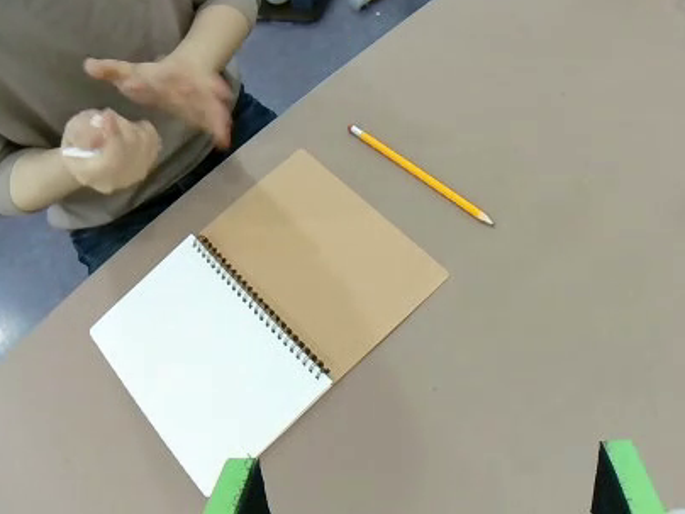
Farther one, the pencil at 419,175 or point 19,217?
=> point 19,217
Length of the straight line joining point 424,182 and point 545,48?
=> roughly 22cm
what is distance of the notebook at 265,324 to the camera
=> roughly 53cm
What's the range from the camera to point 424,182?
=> roughly 57cm
